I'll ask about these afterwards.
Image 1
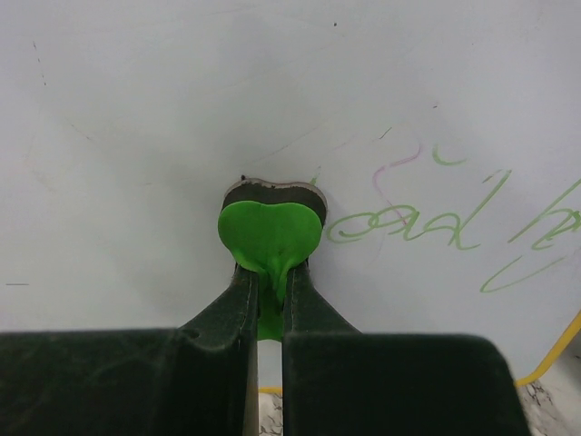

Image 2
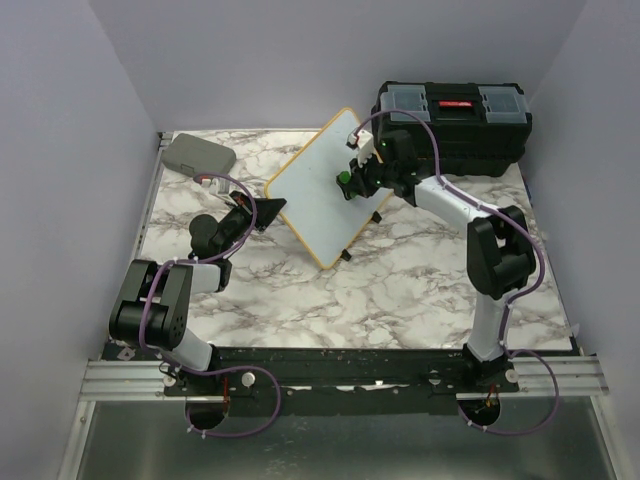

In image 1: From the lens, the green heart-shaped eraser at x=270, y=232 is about 0.115 meters away.
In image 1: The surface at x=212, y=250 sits 0.160 meters from the camera.
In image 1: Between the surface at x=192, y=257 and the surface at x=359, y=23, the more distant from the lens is the surface at x=192, y=257.
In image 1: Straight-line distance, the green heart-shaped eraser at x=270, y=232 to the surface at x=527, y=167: 0.100 meters.
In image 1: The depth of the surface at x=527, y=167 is 0.132 meters.
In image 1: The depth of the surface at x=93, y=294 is 0.181 meters.
